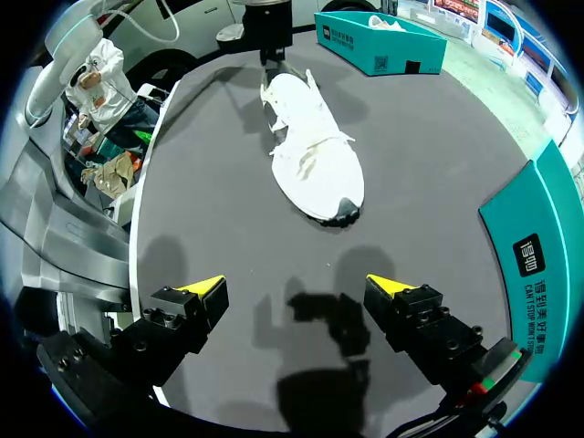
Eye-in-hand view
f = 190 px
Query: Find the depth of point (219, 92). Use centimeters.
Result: Roughly 46.7cm.
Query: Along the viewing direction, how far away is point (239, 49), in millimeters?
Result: Roughly 203mm.
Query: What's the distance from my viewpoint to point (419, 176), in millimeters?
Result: Roughly 252mm.
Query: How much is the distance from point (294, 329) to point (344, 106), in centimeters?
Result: Roughly 39.1cm.
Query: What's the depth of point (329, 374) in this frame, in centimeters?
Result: Roughly 16.7cm.
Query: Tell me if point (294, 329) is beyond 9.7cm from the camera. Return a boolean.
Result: True
